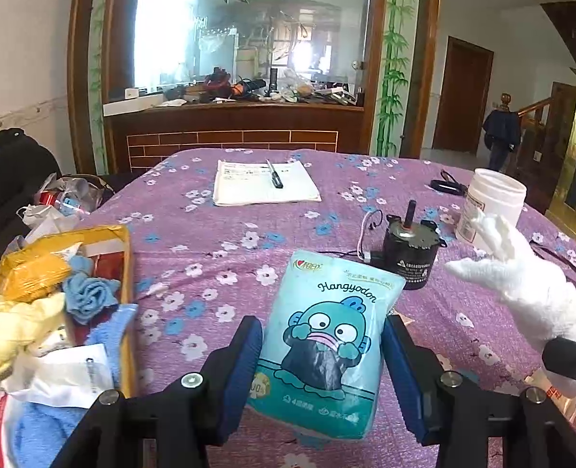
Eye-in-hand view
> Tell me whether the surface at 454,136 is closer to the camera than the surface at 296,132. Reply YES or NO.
NO
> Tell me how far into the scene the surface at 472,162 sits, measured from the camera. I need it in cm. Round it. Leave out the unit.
384
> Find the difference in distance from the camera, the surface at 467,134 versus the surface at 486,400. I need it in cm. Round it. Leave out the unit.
399
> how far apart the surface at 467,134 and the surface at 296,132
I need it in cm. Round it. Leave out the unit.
426
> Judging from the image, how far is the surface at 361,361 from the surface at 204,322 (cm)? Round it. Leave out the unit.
18
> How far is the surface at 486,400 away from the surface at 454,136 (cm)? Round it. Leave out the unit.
513
